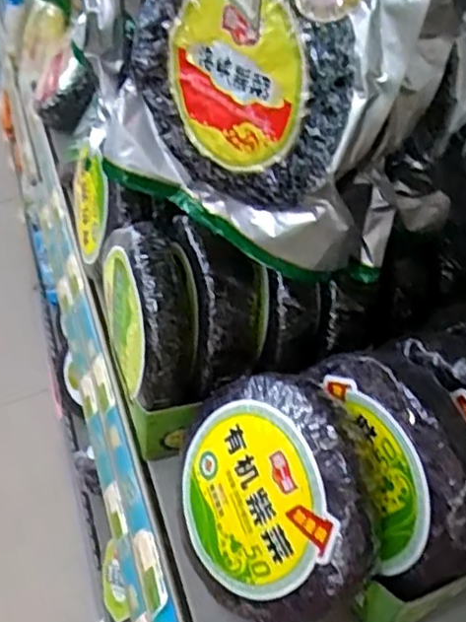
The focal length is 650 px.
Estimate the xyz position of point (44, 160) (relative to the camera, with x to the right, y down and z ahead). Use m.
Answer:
(-0.338, -0.271, 1.165)

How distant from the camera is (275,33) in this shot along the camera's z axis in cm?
44.1

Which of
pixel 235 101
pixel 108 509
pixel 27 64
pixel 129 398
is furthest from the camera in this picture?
pixel 27 64

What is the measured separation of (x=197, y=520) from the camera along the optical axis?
23.31 inches

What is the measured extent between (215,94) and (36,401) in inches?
67.03

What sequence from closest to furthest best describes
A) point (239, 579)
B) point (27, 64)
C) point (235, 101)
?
point (235, 101)
point (239, 579)
point (27, 64)

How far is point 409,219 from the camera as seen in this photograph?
0.568 meters

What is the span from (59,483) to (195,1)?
6.110ft

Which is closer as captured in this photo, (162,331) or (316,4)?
(316,4)

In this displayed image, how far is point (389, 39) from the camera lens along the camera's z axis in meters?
0.396

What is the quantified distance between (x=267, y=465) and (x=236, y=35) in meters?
0.335

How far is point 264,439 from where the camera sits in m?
0.548

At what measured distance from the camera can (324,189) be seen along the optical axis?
0.468m

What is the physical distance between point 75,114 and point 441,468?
0.833 m

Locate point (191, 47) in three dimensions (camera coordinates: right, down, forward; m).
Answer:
(-0.032, -0.204, 0.501)

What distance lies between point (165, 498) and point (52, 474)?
1604 millimetres

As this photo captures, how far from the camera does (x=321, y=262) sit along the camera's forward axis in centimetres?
52.1

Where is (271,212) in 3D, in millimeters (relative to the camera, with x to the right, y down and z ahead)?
(31, -79, 524)

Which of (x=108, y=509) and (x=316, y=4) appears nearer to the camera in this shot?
(x=316, y=4)

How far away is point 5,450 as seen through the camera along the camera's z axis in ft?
6.880

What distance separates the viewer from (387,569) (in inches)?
21.36

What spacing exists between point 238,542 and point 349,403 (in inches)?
5.84
